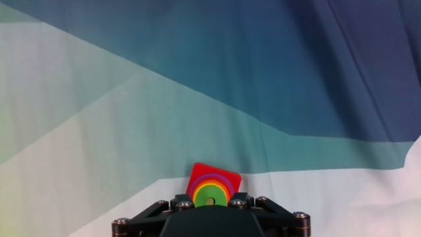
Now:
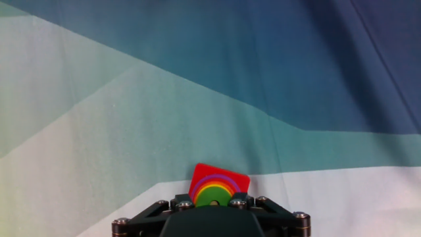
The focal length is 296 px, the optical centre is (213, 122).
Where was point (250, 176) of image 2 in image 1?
[241, 175]
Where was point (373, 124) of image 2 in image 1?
[351, 131]
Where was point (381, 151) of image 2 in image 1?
[356, 155]
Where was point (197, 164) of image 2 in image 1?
[195, 164]
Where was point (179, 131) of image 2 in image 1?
[179, 133]
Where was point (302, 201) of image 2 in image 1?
[288, 198]
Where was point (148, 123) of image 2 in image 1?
[150, 126]
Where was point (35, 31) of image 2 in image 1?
[44, 37]
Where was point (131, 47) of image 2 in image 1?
[135, 55]
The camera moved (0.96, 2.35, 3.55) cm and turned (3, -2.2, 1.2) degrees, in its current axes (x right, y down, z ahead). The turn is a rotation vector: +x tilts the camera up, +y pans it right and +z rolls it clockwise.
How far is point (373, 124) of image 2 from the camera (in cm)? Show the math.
In image 1: (351, 131)
Lens distortion: small
Corrected for the turn = (351, 131) rotated by (-3, 2.2, -1.2) degrees = (366, 144)
Disparity in y = 144 − 124 = 20 px
Pixels from centre = 144 − 122 = 22 px
Depth = (focal length × move down − pixels from centre × move ahead) ÷ disparity = (296 × 2.35 − 22 × 3.55) ÷ 20 = (695.6 − 78.1) ÷ 20 = 617.5 ÷ 20 = 30.9 cm
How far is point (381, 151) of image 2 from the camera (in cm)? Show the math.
In image 1: (356, 155)
Lens distortion: small
Corrected for the turn = (356, 155) rotated by (-3, 2.2, -1.2) degrees = (372, 168)
Disparity in y = 168 − 151 = 17 px
Pixels from centre = 168 − 122 = 46 px
Depth = (focal length × move down − pixels from centre × move ahead) ÷ disparity = (296 × 2.35 − 46 × 3.55) ÷ 17 = (695.6 − 163.3) ÷ 17 = 532.3 ÷ 17 = 31.3 cm
